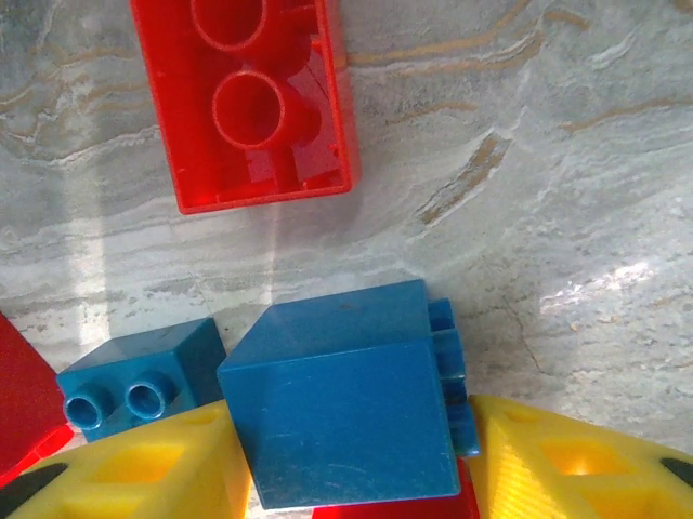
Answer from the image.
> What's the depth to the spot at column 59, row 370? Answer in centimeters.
Maybe 11.9 cm.
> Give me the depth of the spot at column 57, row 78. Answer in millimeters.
The camera is 97 mm from the spot at column 57, row 78.
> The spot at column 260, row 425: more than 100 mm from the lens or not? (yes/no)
No.
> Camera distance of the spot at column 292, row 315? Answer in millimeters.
Estimated at 94 mm.
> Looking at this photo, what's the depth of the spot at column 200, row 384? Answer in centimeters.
The camera is 9.7 cm from the spot at column 200, row 384.
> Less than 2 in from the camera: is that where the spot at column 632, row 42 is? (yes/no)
No.
